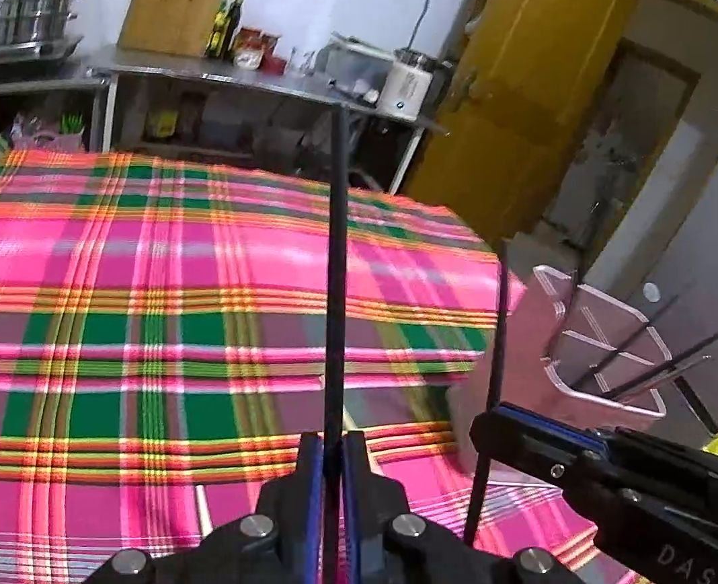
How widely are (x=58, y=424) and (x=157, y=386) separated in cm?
7.4

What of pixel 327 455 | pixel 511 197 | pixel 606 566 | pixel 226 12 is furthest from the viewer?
pixel 511 197

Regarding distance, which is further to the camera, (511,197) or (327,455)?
(511,197)

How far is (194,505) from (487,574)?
0.191 m

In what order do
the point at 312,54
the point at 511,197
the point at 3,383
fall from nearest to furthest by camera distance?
the point at 3,383 < the point at 312,54 < the point at 511,197

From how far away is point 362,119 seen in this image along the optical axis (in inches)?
62.74

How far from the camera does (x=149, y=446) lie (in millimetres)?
213

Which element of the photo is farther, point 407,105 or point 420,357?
point 407,105

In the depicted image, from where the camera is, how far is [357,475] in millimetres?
94

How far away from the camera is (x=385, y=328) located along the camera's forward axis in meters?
0.385

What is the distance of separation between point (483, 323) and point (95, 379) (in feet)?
1.307

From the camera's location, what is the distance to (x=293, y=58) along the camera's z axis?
4.593 feet

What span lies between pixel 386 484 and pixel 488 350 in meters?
0.248

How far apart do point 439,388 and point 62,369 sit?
0.991ft

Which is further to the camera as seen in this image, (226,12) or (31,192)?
(226,12)

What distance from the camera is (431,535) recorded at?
0.235 ft

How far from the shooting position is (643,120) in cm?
269.9

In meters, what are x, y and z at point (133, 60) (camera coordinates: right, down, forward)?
(-0.653, -0.723, 0.971)

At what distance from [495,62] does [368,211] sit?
1219 mm

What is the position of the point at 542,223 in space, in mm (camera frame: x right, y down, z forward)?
(1648, -641, 3448)

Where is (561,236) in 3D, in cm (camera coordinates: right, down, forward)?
(190.6, -55.7, 355.3)

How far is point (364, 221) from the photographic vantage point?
0.567m

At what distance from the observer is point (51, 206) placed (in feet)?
1.146
